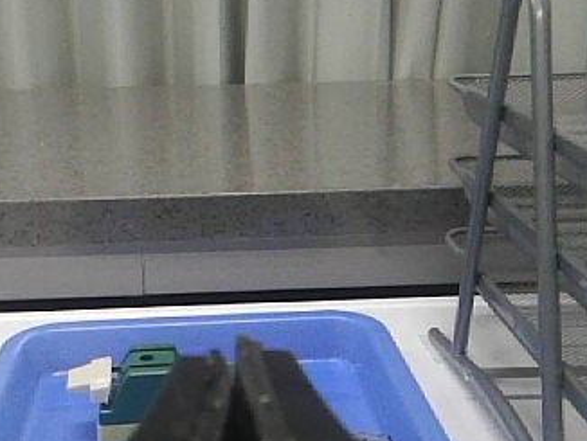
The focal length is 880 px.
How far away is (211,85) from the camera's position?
4.075 ft

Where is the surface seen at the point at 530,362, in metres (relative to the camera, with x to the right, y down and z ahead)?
(0.161, 0.097, 0.622)

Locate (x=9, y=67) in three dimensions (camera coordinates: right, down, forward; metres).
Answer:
(-0.396, -0.214, 1.208)

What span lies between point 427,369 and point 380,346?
56 mm

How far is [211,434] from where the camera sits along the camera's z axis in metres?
0.097

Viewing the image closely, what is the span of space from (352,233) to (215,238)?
0.368 feet

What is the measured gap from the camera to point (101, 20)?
120.6cm

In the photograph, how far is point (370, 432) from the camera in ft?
1.754

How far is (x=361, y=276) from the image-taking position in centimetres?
74.5

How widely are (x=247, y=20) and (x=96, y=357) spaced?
72.9 cm

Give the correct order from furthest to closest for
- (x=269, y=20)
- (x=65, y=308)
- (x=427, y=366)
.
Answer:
(x=269, y=20) > (x=65, y=308) > (x=427, y=366)

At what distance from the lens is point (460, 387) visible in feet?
1.967

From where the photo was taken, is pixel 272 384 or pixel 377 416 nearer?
pixel 272 384

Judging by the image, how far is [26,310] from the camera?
0.726 m

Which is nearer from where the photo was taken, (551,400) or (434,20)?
(551,400)

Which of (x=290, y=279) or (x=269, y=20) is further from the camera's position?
(x=269, y=20)

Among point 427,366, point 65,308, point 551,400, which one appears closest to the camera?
point 551,400

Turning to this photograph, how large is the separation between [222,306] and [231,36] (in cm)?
62.2

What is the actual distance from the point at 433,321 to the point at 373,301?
0.058 metres

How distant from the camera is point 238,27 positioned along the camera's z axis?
1.252 meters

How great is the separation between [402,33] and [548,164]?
855 mm

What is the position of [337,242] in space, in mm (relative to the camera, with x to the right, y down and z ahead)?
(36, 18, 731)

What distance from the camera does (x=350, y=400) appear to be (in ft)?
1.886
